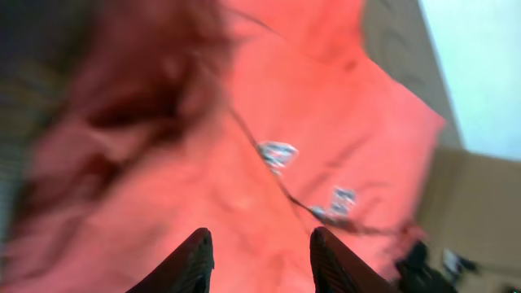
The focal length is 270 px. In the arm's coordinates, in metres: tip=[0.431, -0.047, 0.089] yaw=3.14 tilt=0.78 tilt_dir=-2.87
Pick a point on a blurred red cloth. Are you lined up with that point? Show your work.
Blurred red cloth: pixel (243, 179)
Going straight down, the gripper lands at: (151, 169)
Gap right in the image ≈ 0.074 m
Gap up in the image ≈ -0.026 m
Image right, in the arm's axes = (cos(yaw), sin(yaw)) = (cos(3.14), sin(3.14)) = (-1.000, 0.002)
Image up, in the arm's axes = (-sin(yaw), cos(yaw)) = (-0.002, -1.000)
Move = gap right × image right + gap up × image up = 0.074 × (-1.000, 0.002) + (-0.026) × (-0.002, -1.000) = (-0.074, 0.026) m
Target = tip + move = (0.431, -0.047) + (-0.074, 0.026) = (0.357, -0.021) m
Distance to move = √((-0.074)² + 0.026²) = 0.078 m
Lined up (within 0.02 m)? 0.078 ≥ 0.02, so no
